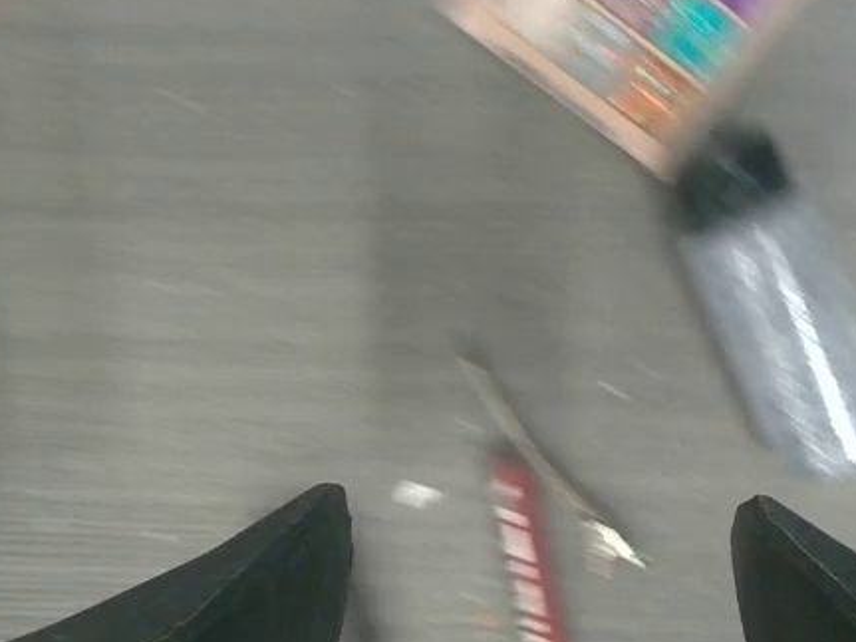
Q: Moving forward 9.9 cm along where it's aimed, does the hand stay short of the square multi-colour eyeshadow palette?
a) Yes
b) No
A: a) Yes
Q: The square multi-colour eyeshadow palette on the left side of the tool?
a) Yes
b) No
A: b) No
